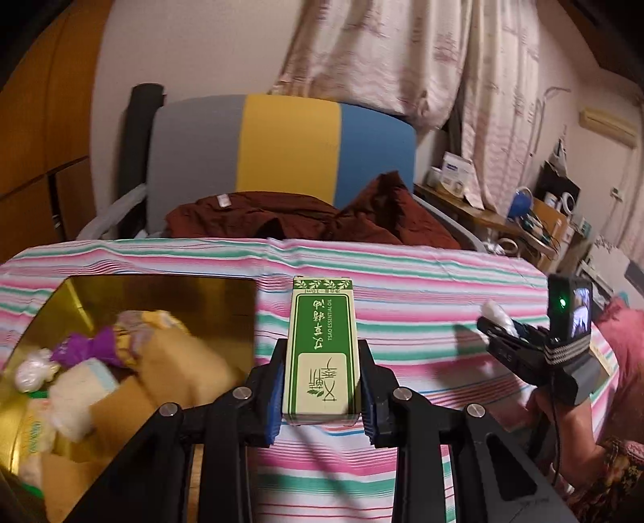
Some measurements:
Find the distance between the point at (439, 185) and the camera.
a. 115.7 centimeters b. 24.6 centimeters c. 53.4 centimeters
a
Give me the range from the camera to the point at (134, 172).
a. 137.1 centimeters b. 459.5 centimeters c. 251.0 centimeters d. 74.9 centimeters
d
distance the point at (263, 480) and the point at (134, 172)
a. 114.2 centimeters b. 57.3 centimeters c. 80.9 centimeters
a
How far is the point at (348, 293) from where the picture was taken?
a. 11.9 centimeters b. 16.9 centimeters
a
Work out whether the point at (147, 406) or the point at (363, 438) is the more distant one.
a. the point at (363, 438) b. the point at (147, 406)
a
